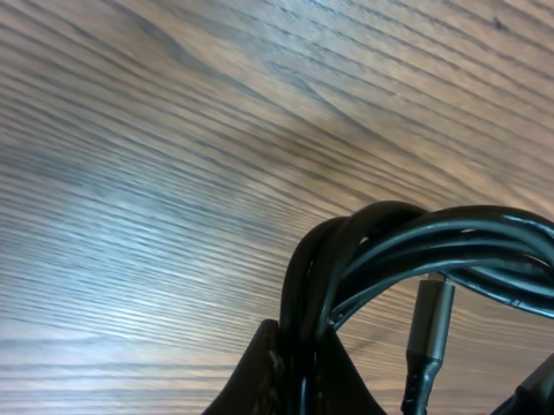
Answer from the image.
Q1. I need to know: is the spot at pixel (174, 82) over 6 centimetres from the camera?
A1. Yes

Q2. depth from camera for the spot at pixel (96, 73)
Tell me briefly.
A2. Somewhere near 15.2 centimetres.

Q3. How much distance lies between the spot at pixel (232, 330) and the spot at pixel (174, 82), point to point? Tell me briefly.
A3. Just about 14.1 centimetres.

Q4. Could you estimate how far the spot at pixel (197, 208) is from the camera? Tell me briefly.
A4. Estimated at 18.5 centimetres.

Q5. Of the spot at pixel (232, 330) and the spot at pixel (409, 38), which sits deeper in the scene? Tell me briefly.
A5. The spot at pixel (232, 330).

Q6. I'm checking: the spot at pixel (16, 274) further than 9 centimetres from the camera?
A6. Yes

